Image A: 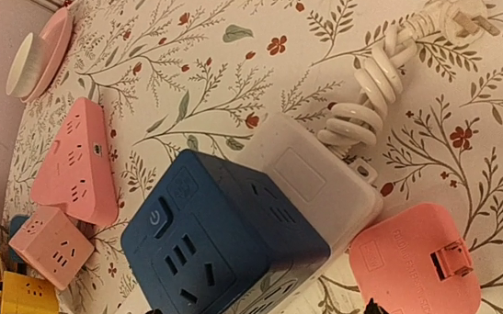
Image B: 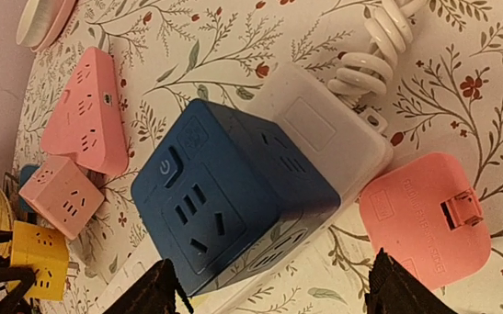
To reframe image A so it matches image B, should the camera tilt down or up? down
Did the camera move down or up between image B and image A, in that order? up
